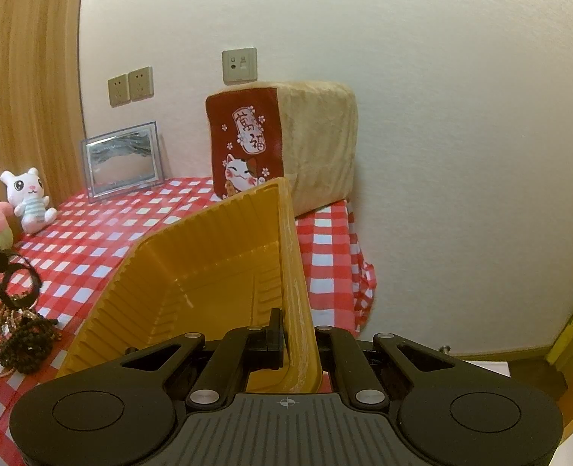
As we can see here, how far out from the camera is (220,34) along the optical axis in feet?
1.791

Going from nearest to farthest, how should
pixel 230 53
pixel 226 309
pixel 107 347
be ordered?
pixel 107 347 < pixel 226 309 < pixel 230 53

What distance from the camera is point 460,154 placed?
58.3 centimetres

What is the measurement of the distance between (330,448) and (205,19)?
776mm

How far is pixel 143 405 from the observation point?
4.8cm

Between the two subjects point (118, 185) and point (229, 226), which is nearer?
point (229, 226)

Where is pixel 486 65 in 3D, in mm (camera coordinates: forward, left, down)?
(462, -477, -411)

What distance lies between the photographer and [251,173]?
18.33 inches

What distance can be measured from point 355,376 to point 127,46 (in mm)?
892

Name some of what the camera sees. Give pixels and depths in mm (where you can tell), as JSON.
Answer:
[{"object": "table", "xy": [337, 243], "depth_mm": 401}, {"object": "bead bracelets", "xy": [22, 338]}, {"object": "yellow tray", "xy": [227, 285], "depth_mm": 266}, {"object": "white plush bunny", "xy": [28, 200]}, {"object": "cushion", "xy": [284, 145], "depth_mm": 383}]

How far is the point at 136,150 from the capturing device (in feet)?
2.063

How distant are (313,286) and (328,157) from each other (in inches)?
9.12

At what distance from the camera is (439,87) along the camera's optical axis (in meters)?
0.523

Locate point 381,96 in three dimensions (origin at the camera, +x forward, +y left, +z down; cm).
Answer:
(56.4, -21.5, -31.3)

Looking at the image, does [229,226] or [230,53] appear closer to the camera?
[229,226]

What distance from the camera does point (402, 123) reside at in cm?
58.3

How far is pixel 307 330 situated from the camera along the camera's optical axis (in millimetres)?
97

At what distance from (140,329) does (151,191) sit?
51.9 cm
